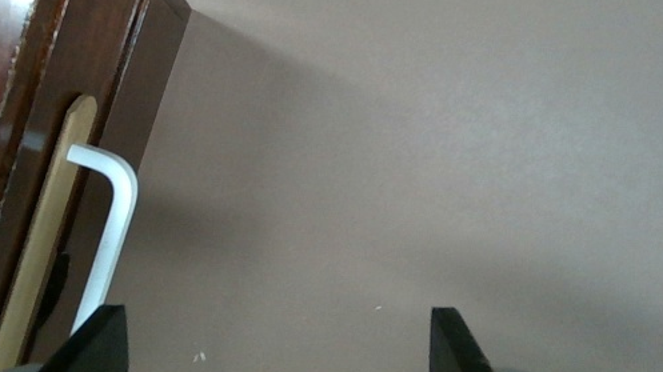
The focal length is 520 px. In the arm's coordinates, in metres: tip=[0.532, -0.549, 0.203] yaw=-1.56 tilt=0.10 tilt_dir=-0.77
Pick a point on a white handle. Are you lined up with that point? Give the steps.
White handle: at (88, 156)
Going straight down, the gripper lands at: (278, 219)
Offset right in the picture: about -0.076 m
Offset up in the picture: about 0.056 m
Picture right, in the arm's axes = (cos(yaw), sin(yaw)) = (cos(-1.56), sin(-1.56)) = (0.011, -1.000)
Picture up, in the arm's axes = (-sin(yaw), cos(yaw)) = (1.000, 0.011)
Move = offset right * picture right + offset up * picture up = -0.076 * (0.011, -1.000) + 0.056 * (1.000, 0.011) = (0.055, 0.077) m
Goal = tip + move = (0.532, -0.549) + (0.055, 0.077) = (0.587, -0.472) m
Distance to move = sqrt(0.055^2 + 0.077^2) = 0.095 m
Lined up (within 0.02 m)? 0.095 >= 0.02, so no
